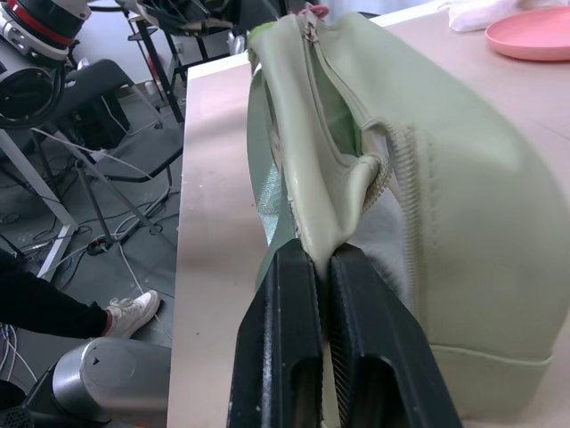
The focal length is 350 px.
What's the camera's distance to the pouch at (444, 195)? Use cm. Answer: 8.7
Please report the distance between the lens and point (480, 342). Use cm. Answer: 10.9
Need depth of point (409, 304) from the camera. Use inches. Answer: 3.9
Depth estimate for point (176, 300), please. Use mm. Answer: 286
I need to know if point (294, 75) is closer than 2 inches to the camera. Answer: no
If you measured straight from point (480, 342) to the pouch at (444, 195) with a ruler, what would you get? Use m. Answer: 0.055
